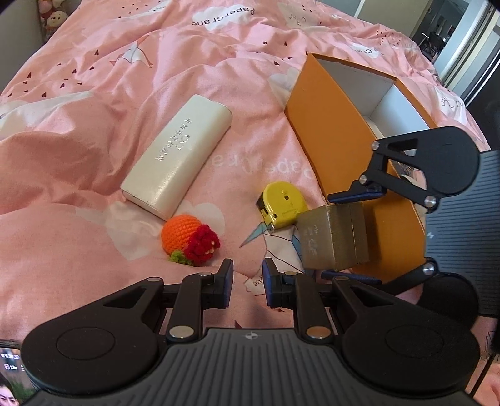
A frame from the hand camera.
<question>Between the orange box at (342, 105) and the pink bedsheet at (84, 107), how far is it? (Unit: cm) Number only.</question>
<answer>29.2</answer>
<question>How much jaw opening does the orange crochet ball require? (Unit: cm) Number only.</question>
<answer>3.9</answer>
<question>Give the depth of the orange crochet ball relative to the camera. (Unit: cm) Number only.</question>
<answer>19.4</answer>
